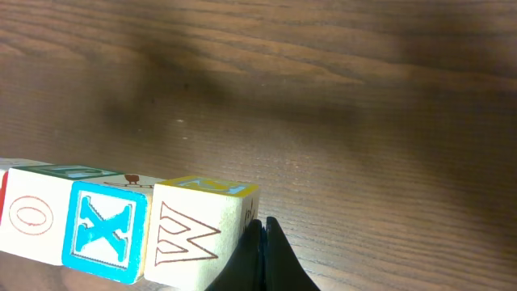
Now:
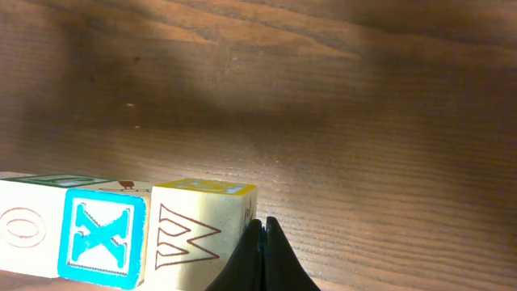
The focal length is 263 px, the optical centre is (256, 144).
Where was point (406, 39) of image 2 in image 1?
[404, 68]
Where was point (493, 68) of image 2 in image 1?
[480, 91]
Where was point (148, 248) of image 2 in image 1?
moved
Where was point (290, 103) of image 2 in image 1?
[307, 120]
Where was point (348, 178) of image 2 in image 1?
[356, 182]
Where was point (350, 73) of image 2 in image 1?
[357, 96]
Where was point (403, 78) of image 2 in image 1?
[402, 99]
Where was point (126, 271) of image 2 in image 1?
moved
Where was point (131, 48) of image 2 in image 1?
[183, 78]
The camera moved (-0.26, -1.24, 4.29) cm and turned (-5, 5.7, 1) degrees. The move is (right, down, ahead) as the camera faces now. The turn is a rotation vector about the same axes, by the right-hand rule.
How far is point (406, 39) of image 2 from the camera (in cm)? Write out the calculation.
Same point in image 1: (404, 68)
Lens distortion: small
Corrected for the turn = (404, 68) rotated by (5, -5.7, -1) degrees = (373, 45)
Parallax in x = 373 - 406 = -33 px
Pixels from centre = 373 - 256 = 117 px
Depth = (focal length · move right - pixels from centre · move ahead) / parallax = (263 · (-0.26) - 117 · 4.29) / (-33) = (-68.38 - 501.93) / (-33) = -570.31 / (-33) = 17.3 cm
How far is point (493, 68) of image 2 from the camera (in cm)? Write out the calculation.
Same point in image 1: (480, 91)
Lens distortion: small
Corrected for the turn = (480, 91) rotated by (5, -5.7, -1) degrees = (441, 68)
Parallax in x = 441 - 493 = -52 px
Pixels from centre = 441 - 256 = 185 px
Depth = (focal length · move right - pixels from centre · move ahead) / parallax = (263 · (-0.26) - 185 · 4.29) / (-52) = (-68.38 - 793.65) / (-52) = -862.03 / (-52) = 16.6 cm
